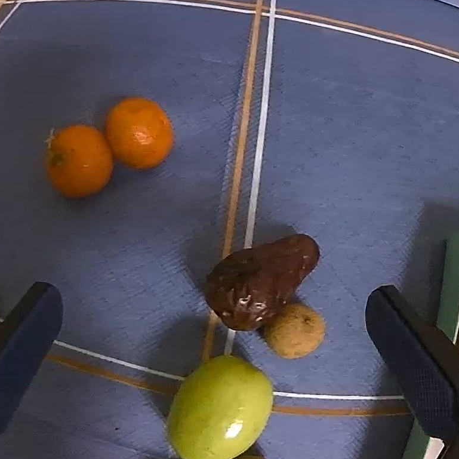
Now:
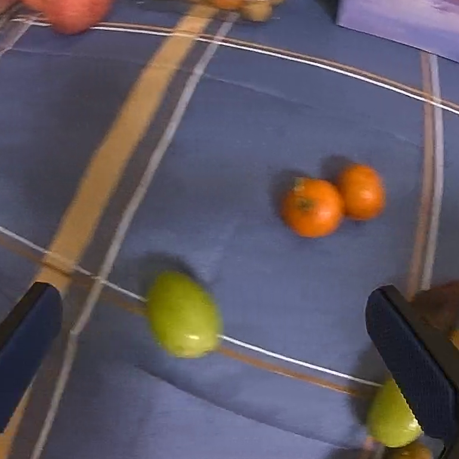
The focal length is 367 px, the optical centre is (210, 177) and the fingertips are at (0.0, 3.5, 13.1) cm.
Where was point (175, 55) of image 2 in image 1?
out of view
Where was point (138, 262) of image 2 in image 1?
out of view
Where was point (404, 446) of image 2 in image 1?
out of view
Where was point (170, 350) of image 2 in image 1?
out of view
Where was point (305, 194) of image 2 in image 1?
[56, 146]
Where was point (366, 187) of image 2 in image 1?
[136, 126]
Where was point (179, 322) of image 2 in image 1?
out of view
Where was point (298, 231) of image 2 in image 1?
[60, 191]
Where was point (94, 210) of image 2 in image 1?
out of view
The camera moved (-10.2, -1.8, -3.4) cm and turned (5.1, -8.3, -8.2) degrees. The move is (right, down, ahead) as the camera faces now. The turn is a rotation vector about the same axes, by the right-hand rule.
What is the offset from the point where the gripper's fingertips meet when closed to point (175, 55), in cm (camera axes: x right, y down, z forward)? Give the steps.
Match in image 1: out of view, so can't triangulate
Depth by eye ≈ 30.7 cm
Right of the camera ≈ -3.1 cm
Down from the camera ≈ -10.7 cm
Offset = (right, down, depth) - fingertips = (-3.1, -10.7, 30.7) - (0.0, 3.5, 13.1) = (-3.1, -14.2, 17.6) cm
Between the fingers? no
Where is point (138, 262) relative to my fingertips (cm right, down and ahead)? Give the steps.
Match in image 1: out of view, so can't triangulate
Depth by eye ≈ 22.4 cm
Right of the camera ≈ -4.5 cm
Down from the camera ≈ 5.4 cm
Offset = (right, down, depth) - fingertips = (-4.5, 5.4, 22.4) - (0.0, 3.5, 13.1) = (-4.5, 1.9, 9.3) cm
Between the fingers? no
